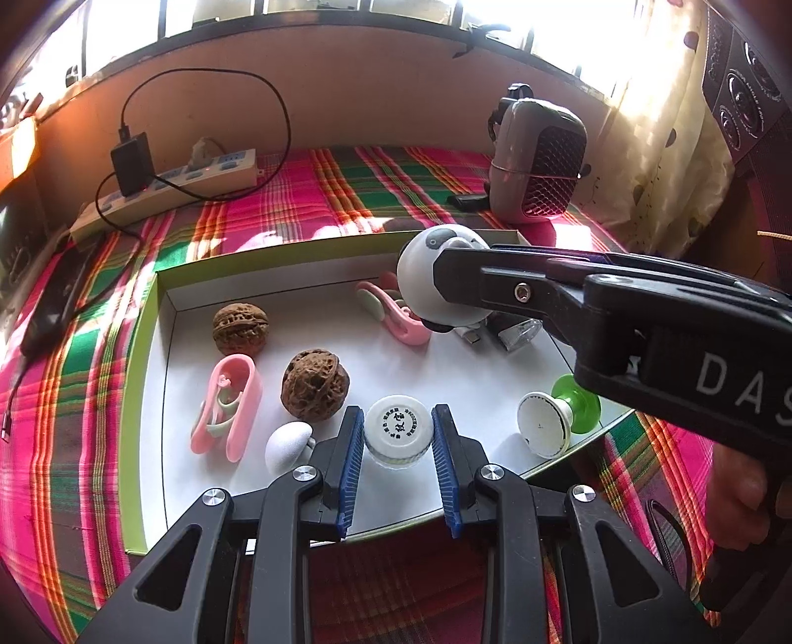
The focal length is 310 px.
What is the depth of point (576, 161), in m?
0.234
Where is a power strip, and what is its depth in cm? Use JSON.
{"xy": [229, 173], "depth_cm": 24.9}
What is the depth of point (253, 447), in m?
0.121
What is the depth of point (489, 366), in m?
0.165
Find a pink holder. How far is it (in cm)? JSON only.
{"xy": [400, 320], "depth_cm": 15.7}
